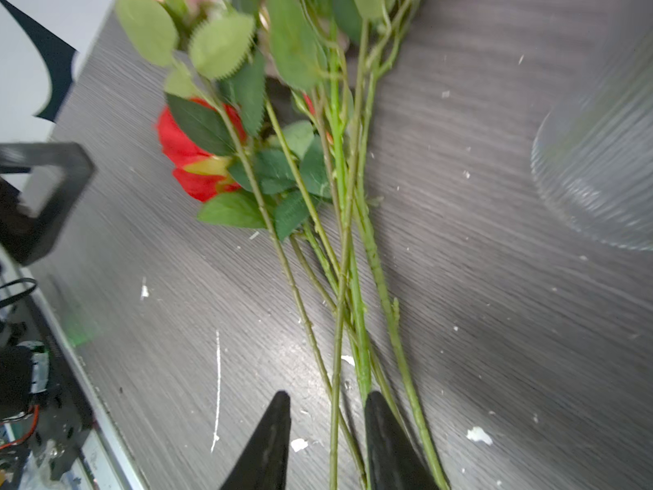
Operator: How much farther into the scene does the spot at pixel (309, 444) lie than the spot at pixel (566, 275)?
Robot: 3.7 centimetres.
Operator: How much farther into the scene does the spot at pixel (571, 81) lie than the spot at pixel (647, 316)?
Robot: 2.8 centimetres.
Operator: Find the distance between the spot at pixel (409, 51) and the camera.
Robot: 19.3 centimetres.
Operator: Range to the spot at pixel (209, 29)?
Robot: 17.4 centimetres.
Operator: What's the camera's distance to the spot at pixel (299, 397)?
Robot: 18.1 centimetres.
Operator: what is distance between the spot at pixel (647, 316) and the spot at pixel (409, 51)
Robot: 19.3 centimetres.
